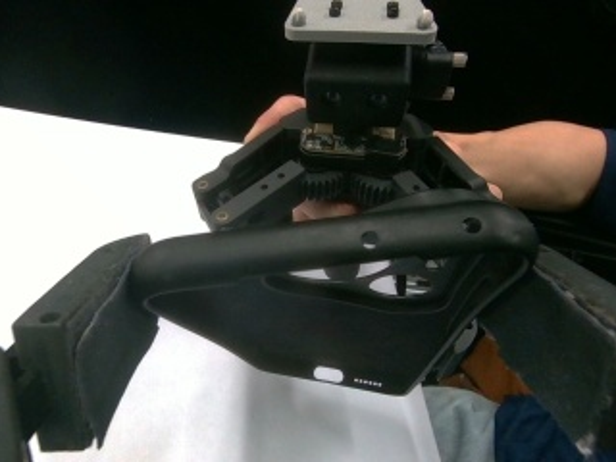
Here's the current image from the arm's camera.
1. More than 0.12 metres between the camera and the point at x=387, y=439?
Yes
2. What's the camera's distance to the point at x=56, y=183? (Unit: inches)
14.4 inches
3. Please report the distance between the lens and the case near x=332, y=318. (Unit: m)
0.095 metres
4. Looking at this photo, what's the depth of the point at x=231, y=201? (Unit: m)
0.181 metres
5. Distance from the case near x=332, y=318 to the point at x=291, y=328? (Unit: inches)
0.4 inches
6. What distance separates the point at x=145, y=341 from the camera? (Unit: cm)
9.0 centimetres
